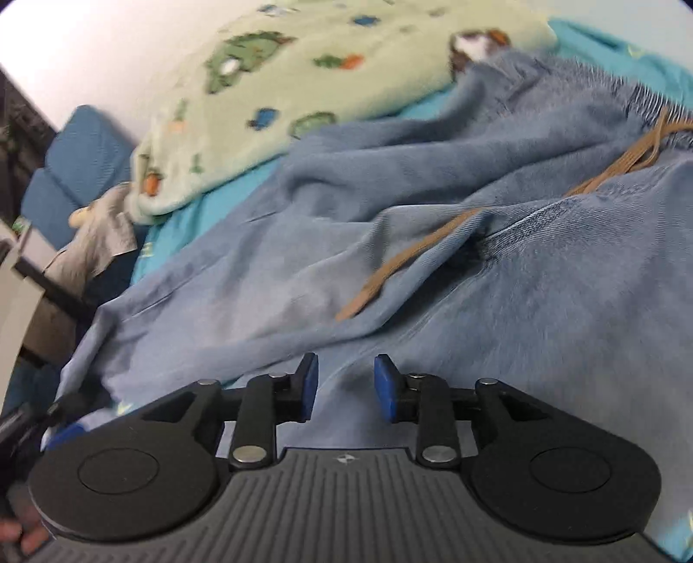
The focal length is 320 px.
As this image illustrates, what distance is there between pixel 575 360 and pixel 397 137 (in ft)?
0.708

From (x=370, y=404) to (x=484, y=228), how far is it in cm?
12.4

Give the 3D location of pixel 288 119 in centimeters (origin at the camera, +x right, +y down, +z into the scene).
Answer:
(-9.2, -25.1, 45.1)

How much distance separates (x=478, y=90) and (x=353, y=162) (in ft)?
0.509

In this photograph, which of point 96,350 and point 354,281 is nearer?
point 354,281

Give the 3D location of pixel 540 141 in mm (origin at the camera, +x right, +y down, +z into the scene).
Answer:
(136, -98, 183)

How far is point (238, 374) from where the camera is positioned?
0.234 m

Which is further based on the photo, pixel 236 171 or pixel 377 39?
pixel 236 171

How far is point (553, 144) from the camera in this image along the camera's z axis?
0.179m

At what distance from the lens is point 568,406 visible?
11.5 centimetres

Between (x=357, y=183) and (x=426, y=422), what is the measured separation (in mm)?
208

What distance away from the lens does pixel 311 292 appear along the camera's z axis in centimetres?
23.0

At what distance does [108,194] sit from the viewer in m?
0.808

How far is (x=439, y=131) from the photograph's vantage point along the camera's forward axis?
25.0cm

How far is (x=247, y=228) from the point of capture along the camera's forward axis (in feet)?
1.107

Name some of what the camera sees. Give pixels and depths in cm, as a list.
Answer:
- tan drawstring (412, 256): 20.6 cm
- jeans (542, 303): 15.3 cm

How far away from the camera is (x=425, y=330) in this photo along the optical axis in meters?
0.179

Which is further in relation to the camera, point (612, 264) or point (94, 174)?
point (94, 174)
